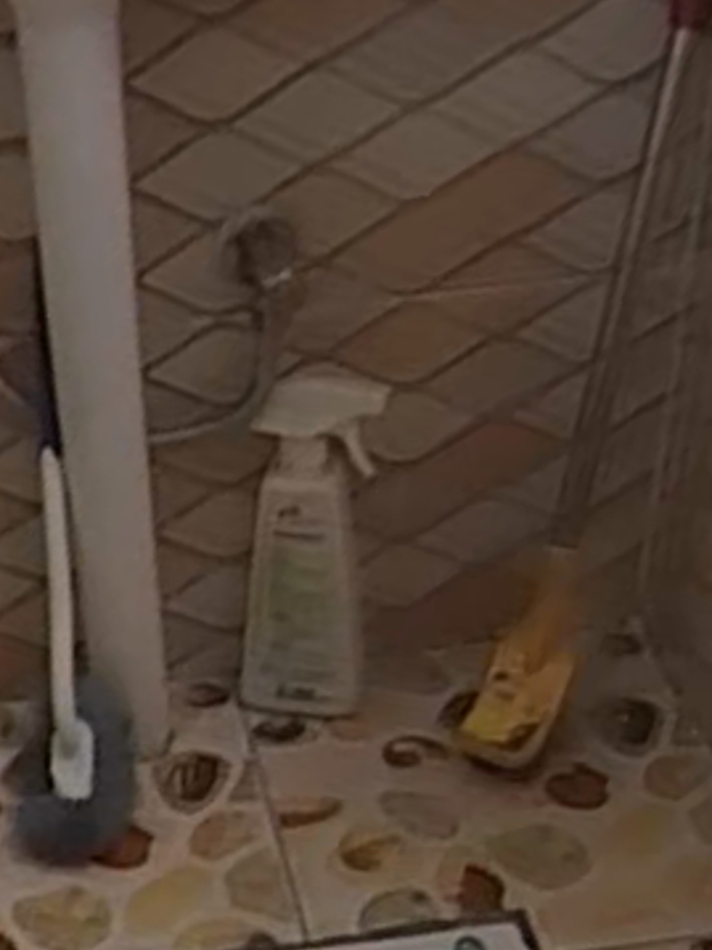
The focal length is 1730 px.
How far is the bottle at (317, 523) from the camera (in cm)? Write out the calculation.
Endpoints: (323, 369), (292, 716)
Physical span ~ 23.1 cm
Span in the image = sqrt((323 - 292)**2 + (716 - 369)**2) = 348 px
Depth = focal length * physical span / span in the image = 1730 * 23.1 / 348 = 114.8 cm
